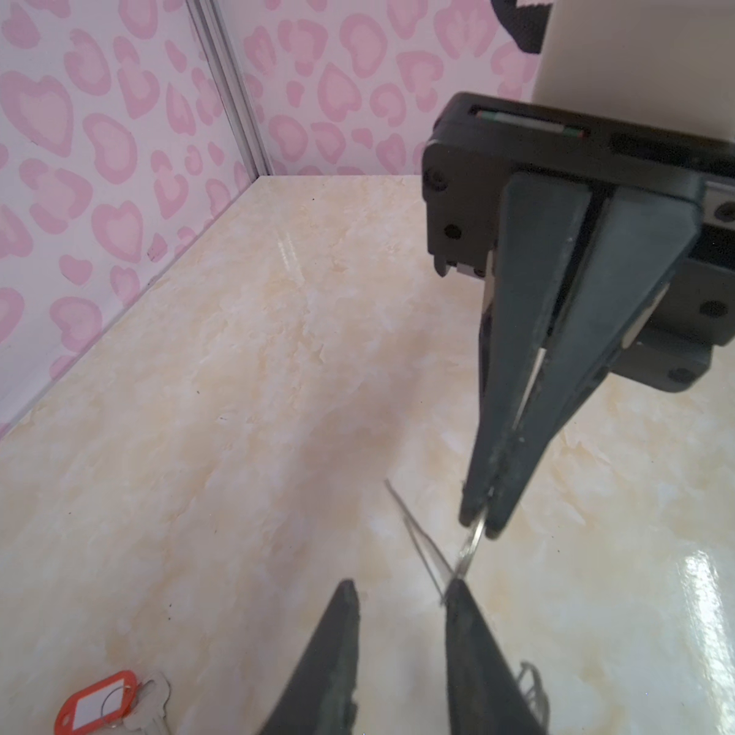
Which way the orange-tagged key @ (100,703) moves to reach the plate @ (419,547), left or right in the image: right.
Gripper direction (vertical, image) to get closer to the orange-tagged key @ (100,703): down.
